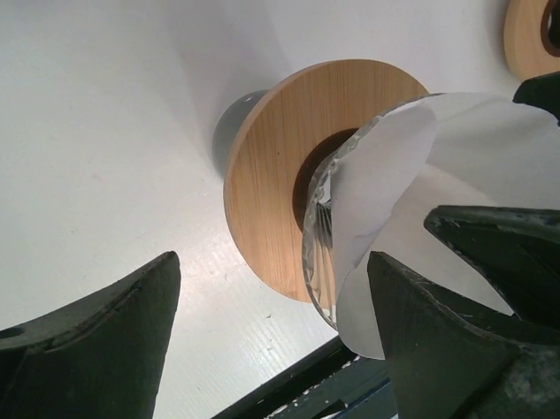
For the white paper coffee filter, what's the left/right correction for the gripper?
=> 78mm right
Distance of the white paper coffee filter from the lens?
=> 125mm
